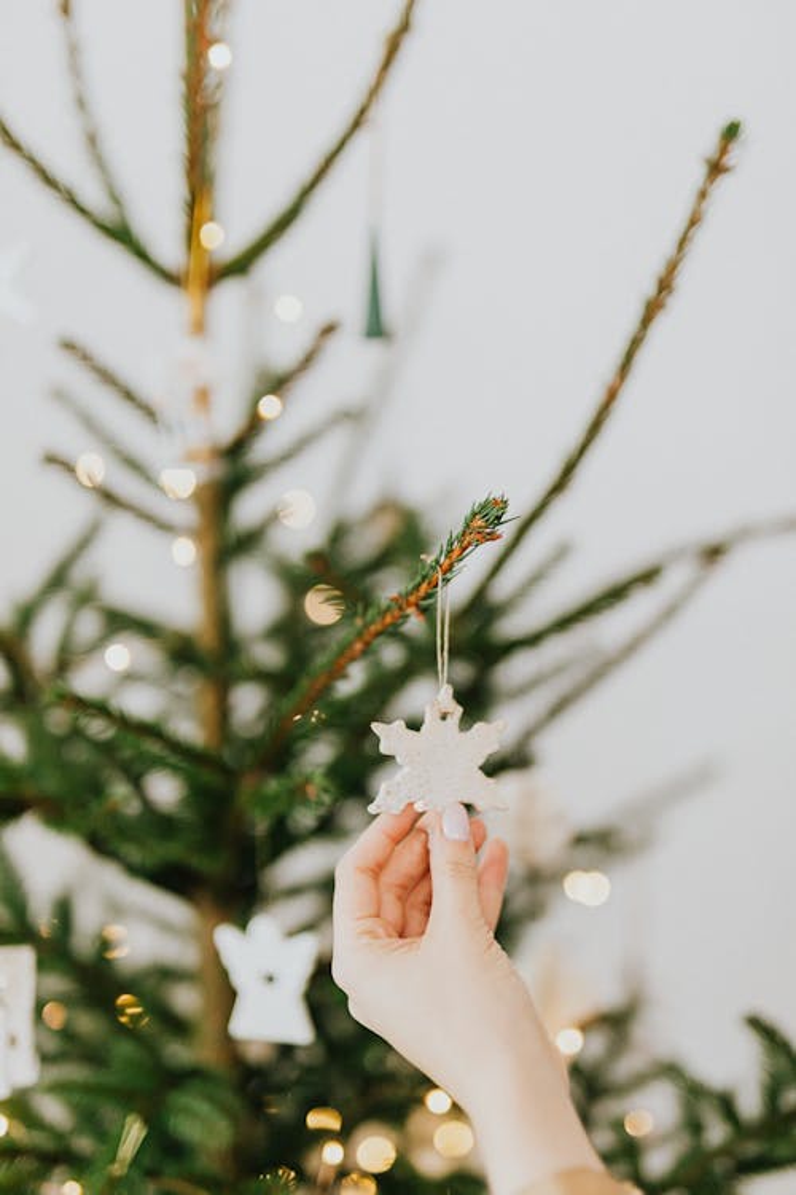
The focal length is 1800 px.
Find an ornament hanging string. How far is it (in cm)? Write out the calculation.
Position in the image: (443, 630)
Endpoints: (440, 569), (441, 689)
Size in pixels = sqrt((441 - 440)**2 + (689 - 569)**2) = 120 px
Actual size ~ 6.3 cm
Distance = focal length * actual size / size in pixels = 1800 * 6.3 / 120 = 94.5 cm
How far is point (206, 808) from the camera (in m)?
0.95
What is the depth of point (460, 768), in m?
0.79
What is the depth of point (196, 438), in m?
0.98
